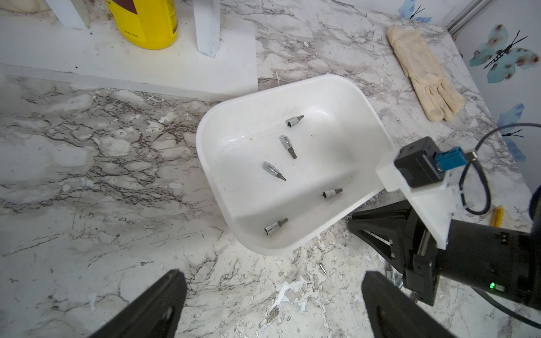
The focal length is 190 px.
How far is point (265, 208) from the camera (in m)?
0.251
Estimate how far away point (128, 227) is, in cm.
20.5
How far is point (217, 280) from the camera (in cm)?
21.3
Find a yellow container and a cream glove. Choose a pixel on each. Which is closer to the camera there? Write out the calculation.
Yellow container: at (145, 19), depth ≈ 21.7 cm
Cream glove: at (442, 101), depth ≈ 42.0 cm
Compare the depths: 21.7 < 42.0
Answer: yellow container
